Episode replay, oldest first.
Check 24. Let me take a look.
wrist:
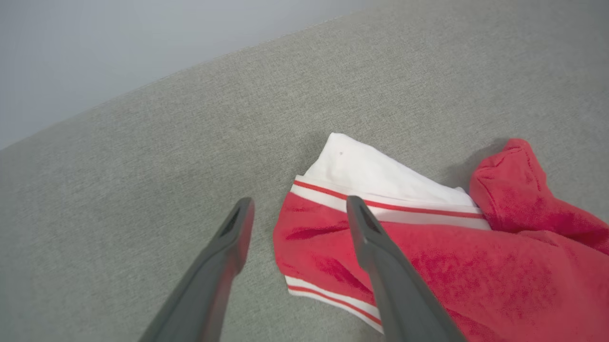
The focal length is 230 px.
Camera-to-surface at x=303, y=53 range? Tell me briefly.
24.8 centimeters, roughly.
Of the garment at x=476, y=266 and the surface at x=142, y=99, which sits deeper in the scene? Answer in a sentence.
The surface at x=142, y=99, it's more distant.
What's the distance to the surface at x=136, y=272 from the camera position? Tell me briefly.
Approximately 18.9 centimeters.
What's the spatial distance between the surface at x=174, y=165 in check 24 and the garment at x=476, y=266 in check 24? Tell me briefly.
roughly 24.4 centimeters
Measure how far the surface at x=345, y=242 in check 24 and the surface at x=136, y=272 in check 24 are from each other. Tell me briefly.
Around 17.3 centimeters.
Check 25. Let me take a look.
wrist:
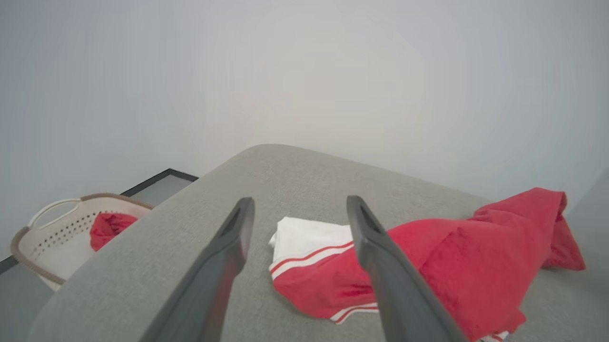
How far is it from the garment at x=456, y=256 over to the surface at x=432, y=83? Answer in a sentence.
It comes to 50.2 centimeters.
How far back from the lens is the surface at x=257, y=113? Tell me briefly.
About 74.7 centimeters from the camera.
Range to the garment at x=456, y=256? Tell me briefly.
20.8 centimeters or so.
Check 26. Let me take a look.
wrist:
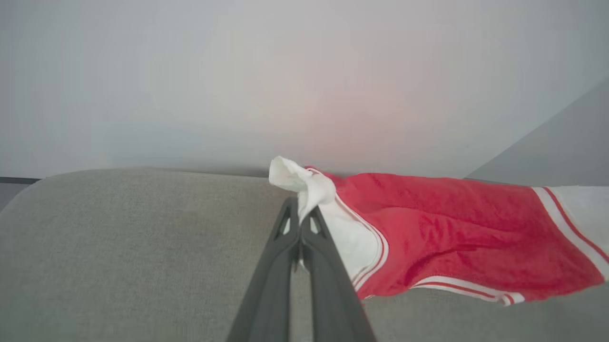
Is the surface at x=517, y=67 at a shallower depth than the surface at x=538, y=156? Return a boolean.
True
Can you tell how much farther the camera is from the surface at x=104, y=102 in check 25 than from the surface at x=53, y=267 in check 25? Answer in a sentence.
The surface at x=104, y=102 in check 25 sits 17.0 centimeters further back.
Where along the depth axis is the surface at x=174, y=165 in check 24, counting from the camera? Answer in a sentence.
I'd estimate 21.1 centimeters.
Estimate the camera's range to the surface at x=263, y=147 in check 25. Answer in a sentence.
Its depth is about 50.4 centimeters.
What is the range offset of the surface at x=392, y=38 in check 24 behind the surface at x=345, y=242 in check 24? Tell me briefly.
About 8.9 centimeters further away.
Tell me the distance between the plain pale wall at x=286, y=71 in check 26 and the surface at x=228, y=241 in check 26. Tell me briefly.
23.6 centimeters
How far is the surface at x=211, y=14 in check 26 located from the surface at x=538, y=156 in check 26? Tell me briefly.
approx 81.8 centimeters
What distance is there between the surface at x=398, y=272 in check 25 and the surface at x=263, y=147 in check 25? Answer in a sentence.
I'd say 45.6 centimeters.
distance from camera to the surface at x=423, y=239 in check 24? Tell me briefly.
About 15.9 centimeters from the camera.
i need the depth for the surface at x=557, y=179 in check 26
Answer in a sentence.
I'd say 69.4 centimeters.
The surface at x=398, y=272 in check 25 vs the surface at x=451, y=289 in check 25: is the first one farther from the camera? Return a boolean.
False
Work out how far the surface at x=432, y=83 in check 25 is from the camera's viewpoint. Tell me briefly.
57.7 centimeters or so.
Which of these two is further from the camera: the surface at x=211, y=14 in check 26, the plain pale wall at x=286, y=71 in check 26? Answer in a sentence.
The plain pale wall at x=286, y=71 in check 26 is the more distant one.
